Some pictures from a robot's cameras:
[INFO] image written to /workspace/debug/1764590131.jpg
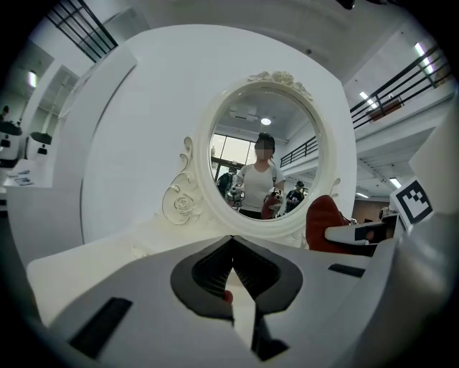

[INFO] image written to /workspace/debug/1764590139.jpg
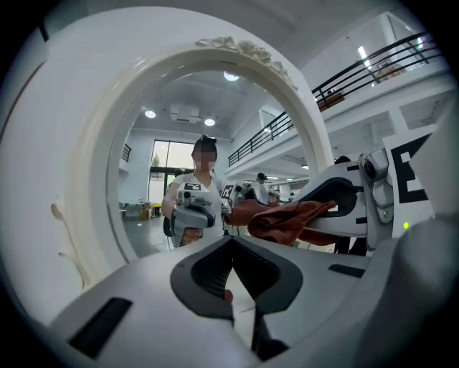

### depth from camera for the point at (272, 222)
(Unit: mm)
116 mm

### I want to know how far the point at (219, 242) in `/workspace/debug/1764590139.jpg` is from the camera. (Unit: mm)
89 mm

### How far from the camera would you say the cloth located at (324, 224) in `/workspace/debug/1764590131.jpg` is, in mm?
159 mm

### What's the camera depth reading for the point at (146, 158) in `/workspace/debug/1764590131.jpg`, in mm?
370 mm

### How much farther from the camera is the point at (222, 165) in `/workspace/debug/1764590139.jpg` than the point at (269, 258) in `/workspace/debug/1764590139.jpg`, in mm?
6694 mm

